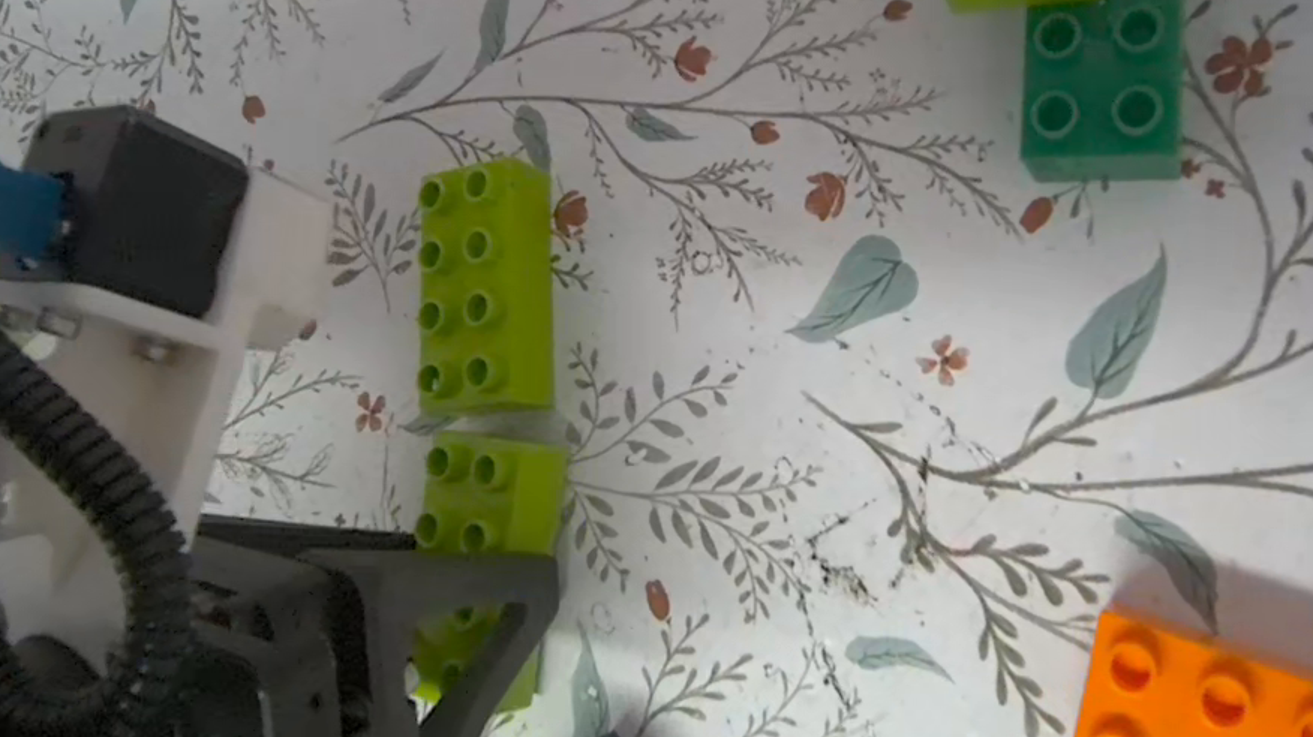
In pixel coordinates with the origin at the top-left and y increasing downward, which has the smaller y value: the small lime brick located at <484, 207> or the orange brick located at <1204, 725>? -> the small lime brick
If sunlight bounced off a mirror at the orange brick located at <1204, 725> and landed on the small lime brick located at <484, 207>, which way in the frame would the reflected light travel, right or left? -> left
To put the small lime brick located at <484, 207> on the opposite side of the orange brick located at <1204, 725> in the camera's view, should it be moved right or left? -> right
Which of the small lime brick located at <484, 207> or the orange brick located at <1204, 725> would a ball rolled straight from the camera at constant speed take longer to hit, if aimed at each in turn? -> the small lime brick
